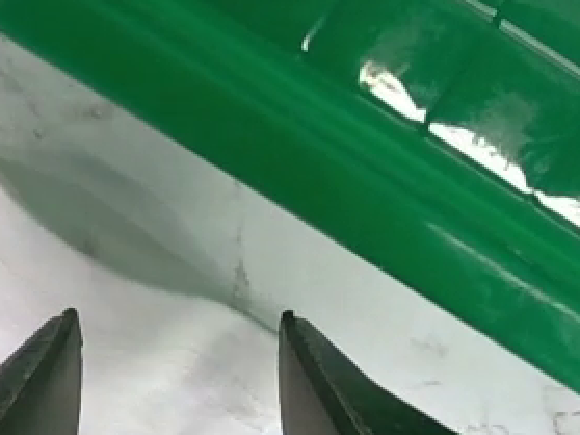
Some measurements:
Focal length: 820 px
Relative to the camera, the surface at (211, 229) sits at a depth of 17 cm.
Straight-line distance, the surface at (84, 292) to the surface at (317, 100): 7 cm.
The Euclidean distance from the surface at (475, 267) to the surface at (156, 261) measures 8 cm.
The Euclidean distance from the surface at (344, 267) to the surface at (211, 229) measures 3 cm.
